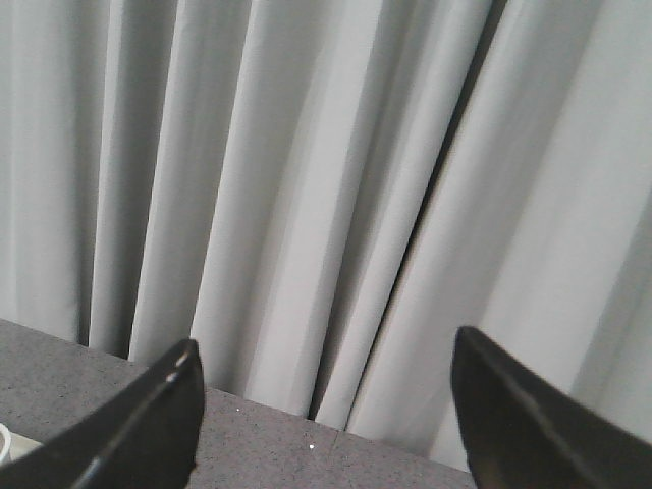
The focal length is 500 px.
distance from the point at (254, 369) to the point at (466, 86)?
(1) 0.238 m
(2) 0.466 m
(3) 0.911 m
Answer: (2) 0.466 m
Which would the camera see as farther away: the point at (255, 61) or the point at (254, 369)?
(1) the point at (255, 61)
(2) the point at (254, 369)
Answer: (2) the point at (254, 369)
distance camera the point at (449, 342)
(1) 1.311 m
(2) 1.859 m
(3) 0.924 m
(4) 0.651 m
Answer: (4) 0.651 m
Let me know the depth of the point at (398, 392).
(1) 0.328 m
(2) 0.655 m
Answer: (2) 0.655 m
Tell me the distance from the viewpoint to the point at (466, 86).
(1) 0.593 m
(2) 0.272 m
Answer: (1) 0.593 m
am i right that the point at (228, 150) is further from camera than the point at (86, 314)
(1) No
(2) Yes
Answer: (1) No
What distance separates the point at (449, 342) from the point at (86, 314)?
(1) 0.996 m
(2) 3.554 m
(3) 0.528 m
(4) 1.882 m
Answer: (3) 0.528 m
